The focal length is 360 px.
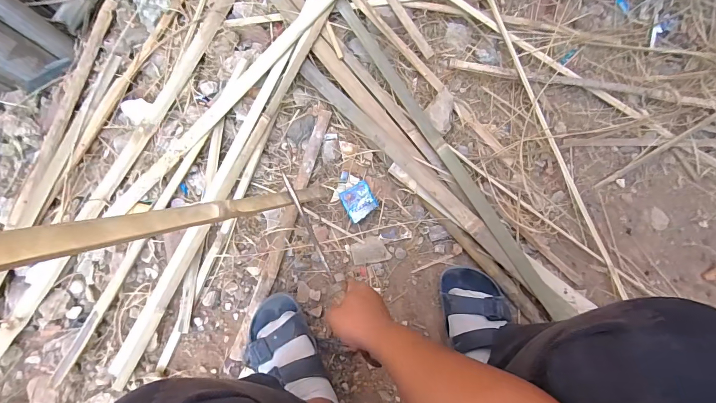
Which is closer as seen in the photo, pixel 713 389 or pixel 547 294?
pixel 713 389

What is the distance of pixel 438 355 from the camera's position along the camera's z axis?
0.34 m

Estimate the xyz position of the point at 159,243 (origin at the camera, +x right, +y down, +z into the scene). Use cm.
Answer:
(-38.6, 8.2, 70.1)

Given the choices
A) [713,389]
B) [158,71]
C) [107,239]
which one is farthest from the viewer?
[158,71]

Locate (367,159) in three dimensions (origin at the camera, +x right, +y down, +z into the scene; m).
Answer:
(0.020, -0.086, 0.737)

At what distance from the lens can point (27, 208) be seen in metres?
0.71

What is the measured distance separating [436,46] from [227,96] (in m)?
0.46

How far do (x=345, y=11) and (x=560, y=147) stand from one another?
513 mm

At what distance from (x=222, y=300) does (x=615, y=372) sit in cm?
62.8

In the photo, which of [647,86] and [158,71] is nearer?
[647,86]

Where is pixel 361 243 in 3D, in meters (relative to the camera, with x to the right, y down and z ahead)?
(0.008, 0.081, 0.702)

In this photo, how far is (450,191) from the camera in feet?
2.24

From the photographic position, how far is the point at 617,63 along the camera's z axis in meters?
0.73

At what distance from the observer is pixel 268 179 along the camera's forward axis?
0.74m

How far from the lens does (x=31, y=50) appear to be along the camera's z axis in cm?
71.3

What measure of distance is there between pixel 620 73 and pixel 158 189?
945 millimetres

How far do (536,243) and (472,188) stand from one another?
156 mm

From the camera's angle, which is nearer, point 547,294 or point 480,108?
point 547,294

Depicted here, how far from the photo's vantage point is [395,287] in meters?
0.69

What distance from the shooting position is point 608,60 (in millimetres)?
732

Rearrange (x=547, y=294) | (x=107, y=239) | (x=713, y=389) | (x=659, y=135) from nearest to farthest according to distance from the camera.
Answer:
(x=713, y=389) < (x=107, y=239) < (x=547, y=294) < (x=659, y=135)

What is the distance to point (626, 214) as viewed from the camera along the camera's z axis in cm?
68.0

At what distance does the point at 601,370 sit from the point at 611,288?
48.5cm
